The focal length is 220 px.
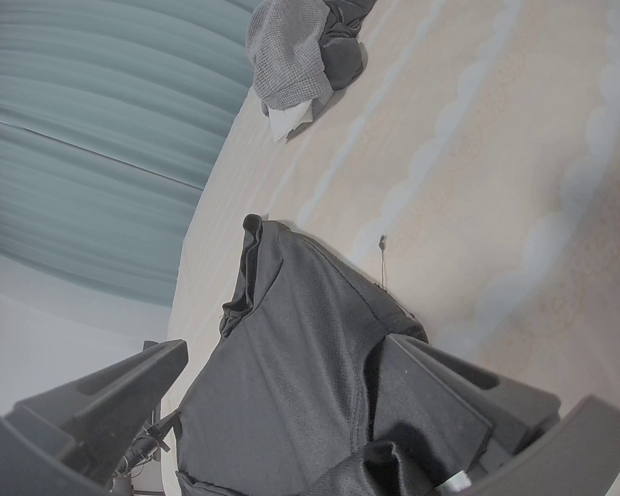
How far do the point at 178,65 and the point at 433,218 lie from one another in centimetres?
152.5

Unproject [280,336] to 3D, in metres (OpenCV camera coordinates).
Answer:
(-0.025, 0.077, 0.183)

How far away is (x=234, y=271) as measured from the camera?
0.328m

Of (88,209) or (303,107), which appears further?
(88,209)

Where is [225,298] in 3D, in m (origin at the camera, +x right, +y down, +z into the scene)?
(-0.133, 0.083, 0.331)

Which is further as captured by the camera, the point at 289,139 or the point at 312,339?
the point at 289,139

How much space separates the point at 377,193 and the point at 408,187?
2.3cm

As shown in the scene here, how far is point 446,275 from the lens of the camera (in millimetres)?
97

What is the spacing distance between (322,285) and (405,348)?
0.080m

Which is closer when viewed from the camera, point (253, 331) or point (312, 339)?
point (312, 339)

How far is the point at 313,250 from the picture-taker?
171 millimetres

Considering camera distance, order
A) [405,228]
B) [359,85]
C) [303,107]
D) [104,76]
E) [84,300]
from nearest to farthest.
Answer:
1. [405,228]
2. [359,85]
3. [303,107]
4. [104,76]
5. [84,300]

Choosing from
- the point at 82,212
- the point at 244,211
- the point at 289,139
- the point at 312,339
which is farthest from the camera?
the point at 82,212

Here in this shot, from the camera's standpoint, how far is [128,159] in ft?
3.658

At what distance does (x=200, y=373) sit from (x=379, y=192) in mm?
390

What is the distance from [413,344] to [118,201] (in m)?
1.962

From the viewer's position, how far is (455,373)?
6.0 cm

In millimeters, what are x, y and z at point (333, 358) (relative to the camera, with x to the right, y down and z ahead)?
(16, 69, 131)

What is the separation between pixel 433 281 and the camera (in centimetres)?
10.2

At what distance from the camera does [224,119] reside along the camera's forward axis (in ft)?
3.899

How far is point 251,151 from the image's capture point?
444 millimetres

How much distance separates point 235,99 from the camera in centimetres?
113.1

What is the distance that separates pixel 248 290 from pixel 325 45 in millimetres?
279
